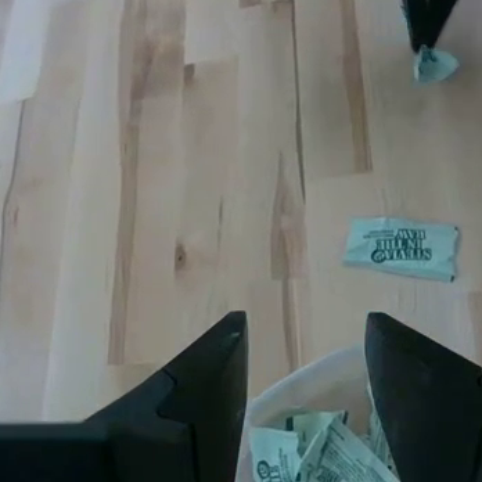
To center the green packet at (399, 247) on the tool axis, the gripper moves 6.5 cm right and 2.9 cm down.
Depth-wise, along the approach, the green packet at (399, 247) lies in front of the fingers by 14.6 cm.
